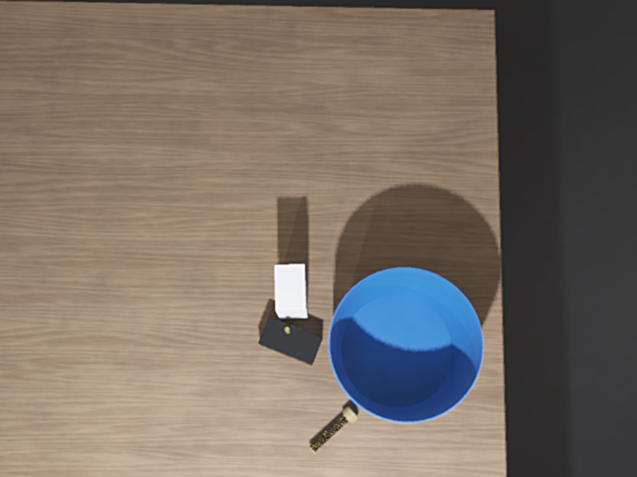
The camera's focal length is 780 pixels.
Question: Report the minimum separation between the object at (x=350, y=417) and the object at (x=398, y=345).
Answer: 1.7 cm

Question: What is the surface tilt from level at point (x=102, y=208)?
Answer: 0°

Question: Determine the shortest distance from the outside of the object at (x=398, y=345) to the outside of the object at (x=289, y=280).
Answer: 3.3 cm

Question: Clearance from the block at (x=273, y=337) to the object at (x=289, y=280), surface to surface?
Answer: 0.4 cm

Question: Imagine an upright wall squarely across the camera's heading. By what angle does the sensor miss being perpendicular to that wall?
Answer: 12°

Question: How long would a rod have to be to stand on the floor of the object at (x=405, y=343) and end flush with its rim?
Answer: 10.8 cm

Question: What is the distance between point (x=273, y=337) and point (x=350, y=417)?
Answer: 13.4 cm

